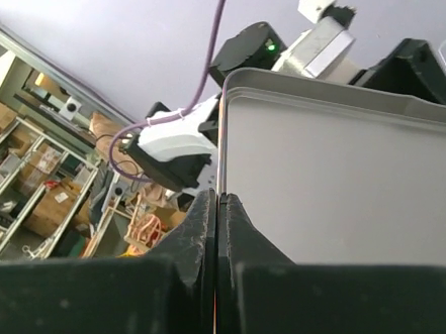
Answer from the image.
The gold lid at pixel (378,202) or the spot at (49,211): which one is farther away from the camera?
the spot at (49,211)
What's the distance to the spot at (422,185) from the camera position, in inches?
about 7.2 in
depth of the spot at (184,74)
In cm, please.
about 93.7 cm
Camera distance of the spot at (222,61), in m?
about 0.342 m
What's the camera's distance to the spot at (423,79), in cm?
about 26.6 cm
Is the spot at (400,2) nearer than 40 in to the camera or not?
yes
